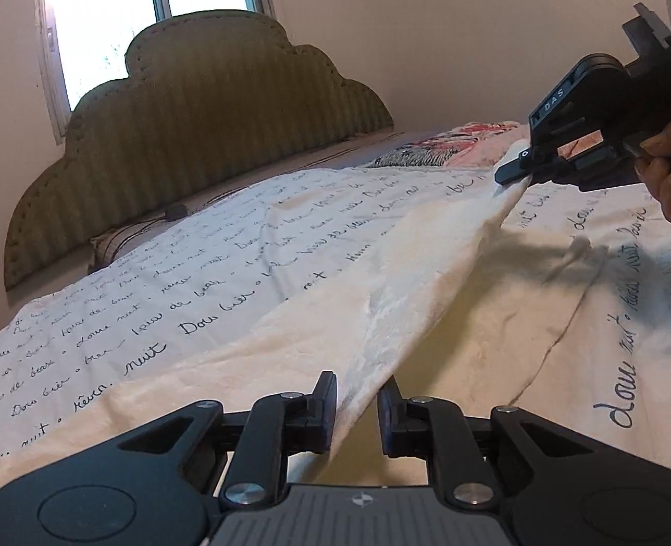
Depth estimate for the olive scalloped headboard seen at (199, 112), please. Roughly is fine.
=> 1.5m
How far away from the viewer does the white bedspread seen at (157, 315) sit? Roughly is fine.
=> 0.4m
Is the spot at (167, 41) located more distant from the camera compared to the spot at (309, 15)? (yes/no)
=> no
